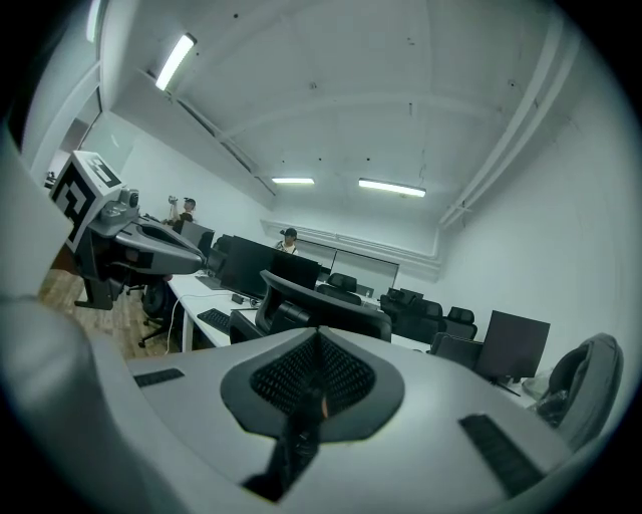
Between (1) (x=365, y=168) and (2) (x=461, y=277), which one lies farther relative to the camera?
(1) (x=365, y=168)

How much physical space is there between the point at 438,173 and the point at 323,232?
2.950 meters

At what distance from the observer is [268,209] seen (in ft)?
15.971

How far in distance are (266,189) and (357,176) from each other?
303.8cm

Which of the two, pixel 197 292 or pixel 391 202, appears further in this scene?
pixel 391 202

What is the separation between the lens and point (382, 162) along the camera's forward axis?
254.2 centimetres

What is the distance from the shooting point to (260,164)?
12.380ft

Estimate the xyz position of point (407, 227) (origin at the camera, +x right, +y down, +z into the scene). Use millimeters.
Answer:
(2097, -714, 3393)

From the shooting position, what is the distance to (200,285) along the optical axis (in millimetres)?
1031

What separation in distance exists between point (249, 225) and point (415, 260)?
471.7cm

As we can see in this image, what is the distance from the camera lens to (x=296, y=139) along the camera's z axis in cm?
257.8

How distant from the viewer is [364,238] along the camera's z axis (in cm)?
363.0

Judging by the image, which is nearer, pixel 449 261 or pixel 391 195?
pixel 449 261

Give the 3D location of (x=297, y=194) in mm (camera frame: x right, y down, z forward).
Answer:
(-823, -2068, 4780)

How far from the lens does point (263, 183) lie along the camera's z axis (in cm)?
443.2

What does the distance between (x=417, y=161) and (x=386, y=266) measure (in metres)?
2.598

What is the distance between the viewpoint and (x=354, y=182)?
3384 millimetres

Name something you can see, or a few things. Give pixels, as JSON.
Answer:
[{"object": "chair", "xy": [316, 310]}]
